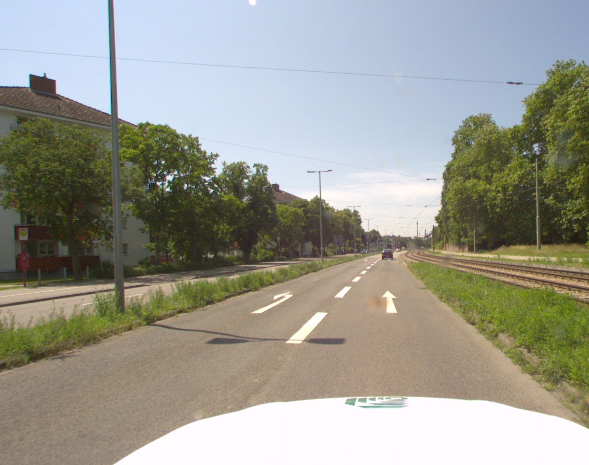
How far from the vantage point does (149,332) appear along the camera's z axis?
797 centimetres

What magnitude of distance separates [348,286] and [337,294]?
9.41 feet

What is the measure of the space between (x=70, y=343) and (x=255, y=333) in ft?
9.31

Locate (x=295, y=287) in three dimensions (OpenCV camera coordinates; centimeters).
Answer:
(19, 228, 1621)

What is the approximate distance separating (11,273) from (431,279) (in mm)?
36317

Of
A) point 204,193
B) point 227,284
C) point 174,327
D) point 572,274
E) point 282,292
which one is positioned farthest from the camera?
point 204,193

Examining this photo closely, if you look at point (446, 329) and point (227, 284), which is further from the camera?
point (227, 284)

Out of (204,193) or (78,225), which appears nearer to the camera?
(78,225)

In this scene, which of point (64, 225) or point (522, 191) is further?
point (522, 191)

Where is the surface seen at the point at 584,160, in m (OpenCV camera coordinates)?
(24.35, -6.08, 28.49)

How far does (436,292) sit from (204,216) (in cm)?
3207

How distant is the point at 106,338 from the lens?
7.63m

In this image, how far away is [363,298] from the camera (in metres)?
11.8

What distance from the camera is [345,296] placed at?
12.7 m

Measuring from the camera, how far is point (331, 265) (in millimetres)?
35350

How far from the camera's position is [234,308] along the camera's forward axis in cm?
1081

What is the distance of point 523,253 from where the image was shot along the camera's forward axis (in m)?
36.5

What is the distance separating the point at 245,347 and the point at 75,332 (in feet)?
10.1

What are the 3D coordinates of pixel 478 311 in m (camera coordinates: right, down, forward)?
(3.97, 1.68, 7.61)

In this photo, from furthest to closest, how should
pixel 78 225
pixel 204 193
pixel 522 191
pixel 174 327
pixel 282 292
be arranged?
pixel 522 191
pixel 204 193
pixel 78 225
pixel 282 292
pixel 174 327

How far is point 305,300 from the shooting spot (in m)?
12.1

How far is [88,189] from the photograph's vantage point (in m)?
28.0

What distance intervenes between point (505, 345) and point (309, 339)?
10.6 feet
